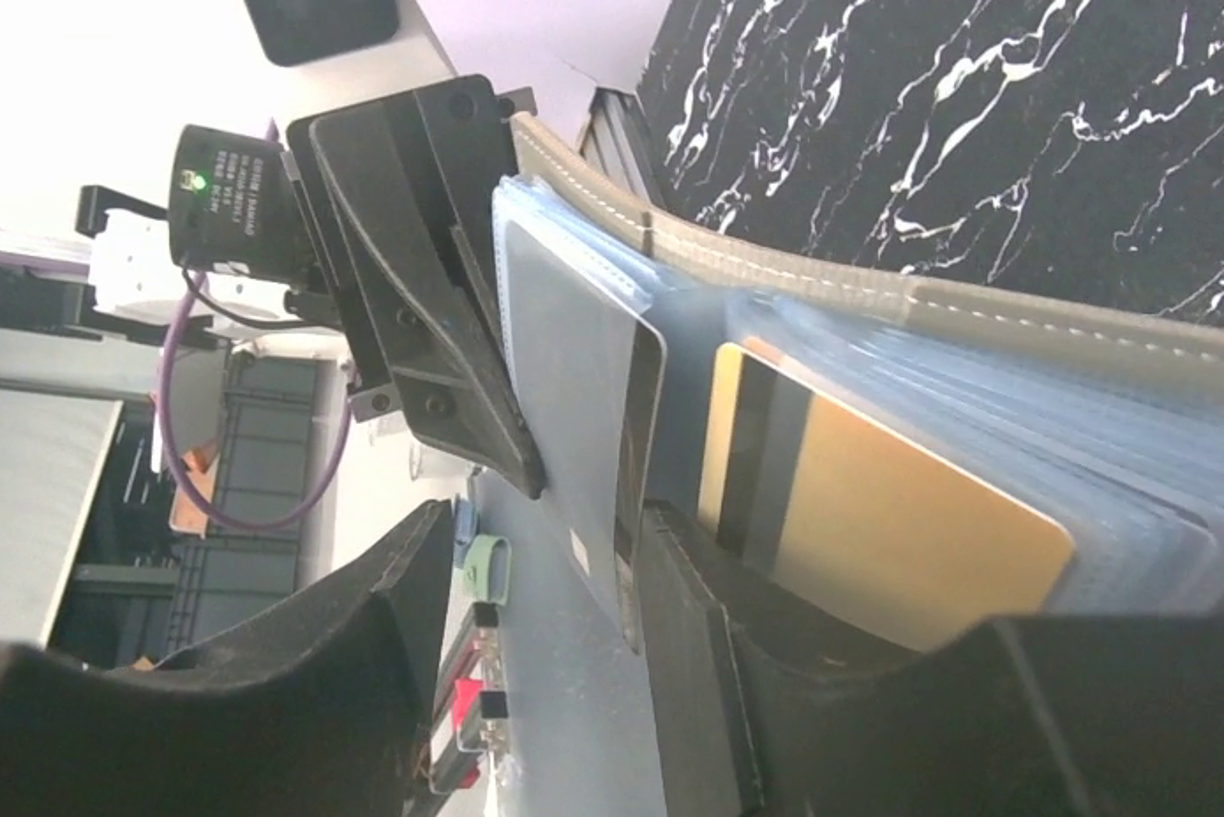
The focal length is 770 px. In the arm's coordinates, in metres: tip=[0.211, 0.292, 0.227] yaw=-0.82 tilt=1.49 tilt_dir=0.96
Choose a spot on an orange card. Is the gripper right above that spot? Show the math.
Orange card: at (905, 521)
Going straight down, the gripper lands at: (1213, 591)
Offset right in the picture ~ 0.060 m, ignoring height (the point only appears left of the landing spot because of the viewpoint)
Offset up in the picture ~ -0.019 m, ignoring height (the point only appears above the landing spot because of the viewpoint)
Picture right, in the arm's axes = (cos(yaw), sin(yaw)) = (cos(-0.82), sin(-0.82)) = (0.682, -0.731)
Picture up, in the arm's axes = (-sin(yaw), cos(yaw)) = (0.731, 0.682)
Move = offset right * picture right + offset up * picture up = 0.060 * (0.682, -0.731) + (-0.019) * (0.731, 0.682) = (0.027, -0.057) m
Goal = tip + move = (0.211, 0.292) + (0.027, -0.057) = (0.238, 0.235) m
Length of the move = sqrt(0.027**2 + (-0.057)**2) = 0.063 m
Lined up (within 0.02 m)? 0.063 >= 0.02, so no
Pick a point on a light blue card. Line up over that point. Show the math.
Light blue card: at (582, 408)
Going straight down, the gripper lands at: (1213, 591)
Offset right in the picture ~ 0.008 m, ignoring height (the point only appears left of the landing spot because of the viewpoint)
Offset up in the picture ~ 0.020 m
Picture right, in the arm's axes = (cos(yaw), sin(yaw)) = (cos(-0.82), sin(-0.82)) = (0.682, -0.731)
Picture up, in the arm's axes = (-sin(yaw), cos(yaw)) = (0.731, 0.682)
Move = offset right * picture right + offset up * picture up = 0.008 * (0.682, -0.731) + 0.020 * (0.731, 0.682) = (0.020, 0.008) m
Goal = tip + move = (0.211, 0.292) + (0.020, 0.008) = (0.231, 0.300) m
Length of the move = sqrt(0.020**2 + 0.008**2) = 0.022 m
Lined up already (within 0.02 m)? 0.022 >= 0.02, so no
